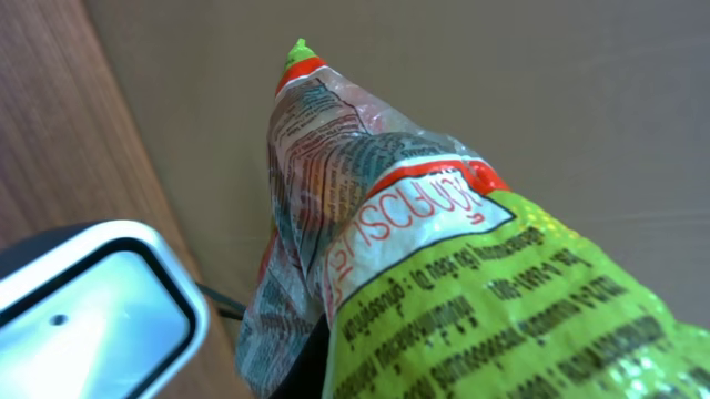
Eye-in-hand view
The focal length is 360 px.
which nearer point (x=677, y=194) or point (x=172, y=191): point (x=677, y=194)
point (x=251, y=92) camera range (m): 0.24
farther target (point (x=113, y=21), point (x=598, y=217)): point (x=113, y=21)
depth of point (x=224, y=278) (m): 0.31
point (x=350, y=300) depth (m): 0.06
